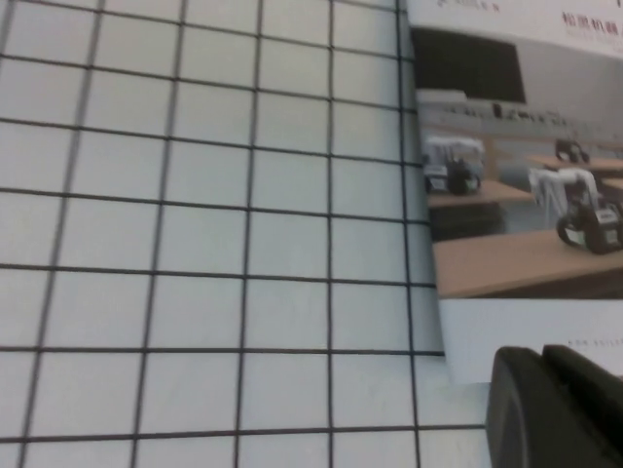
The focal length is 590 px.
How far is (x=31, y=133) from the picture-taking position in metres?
0.326

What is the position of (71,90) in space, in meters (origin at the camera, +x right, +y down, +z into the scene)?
(-0.135, -0.087, 0.340)

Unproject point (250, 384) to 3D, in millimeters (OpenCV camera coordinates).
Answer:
(-30, 76, 314)

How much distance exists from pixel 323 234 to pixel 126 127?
0.130 metres

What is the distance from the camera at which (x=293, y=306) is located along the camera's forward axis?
333 mm

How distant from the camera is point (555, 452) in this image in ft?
0.246

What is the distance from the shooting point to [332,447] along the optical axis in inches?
12.33

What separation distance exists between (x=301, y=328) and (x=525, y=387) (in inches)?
9.54

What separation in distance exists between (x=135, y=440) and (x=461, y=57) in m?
0.330

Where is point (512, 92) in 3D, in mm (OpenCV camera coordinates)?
(146, -107, 424)

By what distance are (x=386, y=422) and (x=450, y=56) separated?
259 mm

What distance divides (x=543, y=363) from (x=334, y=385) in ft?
0.762

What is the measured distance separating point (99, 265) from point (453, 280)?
0.205 m

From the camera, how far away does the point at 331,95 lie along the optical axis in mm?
388

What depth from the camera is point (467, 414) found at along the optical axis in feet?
1.109

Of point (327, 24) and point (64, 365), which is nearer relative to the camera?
point (64, 365)

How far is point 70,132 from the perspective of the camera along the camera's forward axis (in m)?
0.330

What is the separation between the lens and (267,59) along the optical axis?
382mm

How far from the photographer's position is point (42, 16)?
352 mm
